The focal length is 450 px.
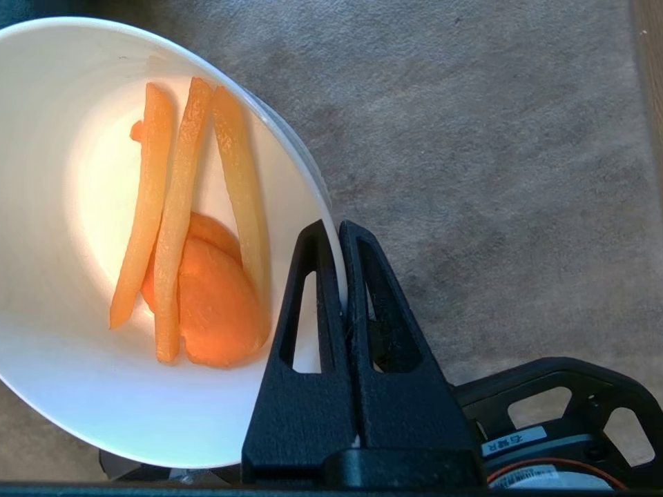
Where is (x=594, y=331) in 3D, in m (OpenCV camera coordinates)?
(0.443, 0.141, 0.779)

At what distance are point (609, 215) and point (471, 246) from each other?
21.1 cm

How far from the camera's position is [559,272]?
754 mm

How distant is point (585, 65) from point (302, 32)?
1.374 feet

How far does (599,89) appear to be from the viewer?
2.215 feet

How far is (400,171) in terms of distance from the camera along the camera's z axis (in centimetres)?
73.6

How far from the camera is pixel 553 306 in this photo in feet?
2.53

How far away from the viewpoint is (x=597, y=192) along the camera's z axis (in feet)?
2.34

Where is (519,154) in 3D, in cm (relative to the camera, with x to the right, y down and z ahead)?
(29.0, -14.5, 71.0)

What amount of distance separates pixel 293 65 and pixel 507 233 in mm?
437

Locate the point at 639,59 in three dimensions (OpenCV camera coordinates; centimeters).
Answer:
(43.8, -26.9, 66.1)

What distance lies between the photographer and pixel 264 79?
2.313 feet

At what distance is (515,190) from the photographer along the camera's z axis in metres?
0.72

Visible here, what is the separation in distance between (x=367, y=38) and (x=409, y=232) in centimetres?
31.3

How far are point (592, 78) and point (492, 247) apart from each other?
0.932 ft

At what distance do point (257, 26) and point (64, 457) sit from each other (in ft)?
3.25

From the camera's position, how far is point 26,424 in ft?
3.10

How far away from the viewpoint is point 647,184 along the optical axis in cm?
70.5
